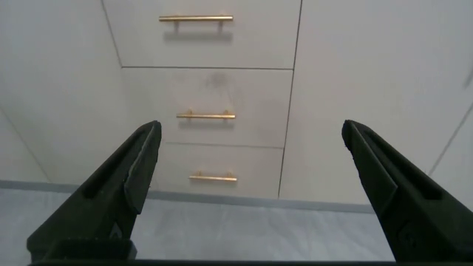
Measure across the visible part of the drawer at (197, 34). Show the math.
Physical size ≈ 41.7 cm
Edges: (113, 34), (296, 34)
Size in pixels = 296 - 113 = 183 px
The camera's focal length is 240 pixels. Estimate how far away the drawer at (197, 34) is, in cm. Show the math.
Depth = focal length × physical size / size in pixels = 240 × 41.7 / 183 = 54.7 cm
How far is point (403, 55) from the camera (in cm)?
55.2
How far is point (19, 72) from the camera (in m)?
0.651
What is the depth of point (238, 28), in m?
0.538
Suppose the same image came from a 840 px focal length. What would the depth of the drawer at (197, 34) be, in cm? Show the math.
Depth = focal length × physical size / size in pixels = 840 × 41.7 / 183 = 191.4 cm
